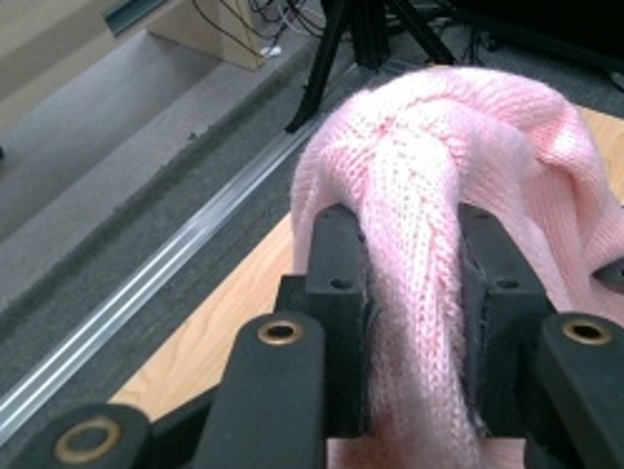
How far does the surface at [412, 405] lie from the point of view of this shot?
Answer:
0.08 metres
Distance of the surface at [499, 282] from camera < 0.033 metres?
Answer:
no
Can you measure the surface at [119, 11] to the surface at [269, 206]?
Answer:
0.59 metres
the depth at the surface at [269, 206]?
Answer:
1.37 metres
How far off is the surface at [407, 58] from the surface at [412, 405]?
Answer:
1.70 metres
